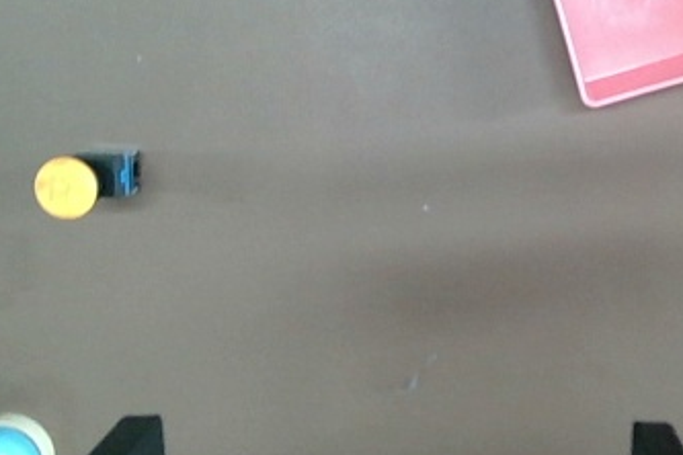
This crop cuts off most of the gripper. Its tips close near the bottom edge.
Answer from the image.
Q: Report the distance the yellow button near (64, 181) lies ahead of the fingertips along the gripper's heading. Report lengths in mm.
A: ~347 mm
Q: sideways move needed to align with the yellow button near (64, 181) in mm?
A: left by 238 mm
